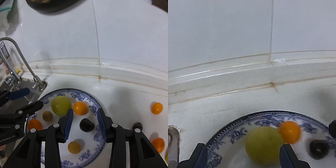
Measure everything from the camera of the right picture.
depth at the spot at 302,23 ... 26.0 cm
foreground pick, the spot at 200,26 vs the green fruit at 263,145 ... the green fruit at 263,145
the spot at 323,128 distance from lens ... 21.3 cm
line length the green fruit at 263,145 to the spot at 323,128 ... 10.8 cm
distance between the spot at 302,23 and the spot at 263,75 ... 12.4 cm
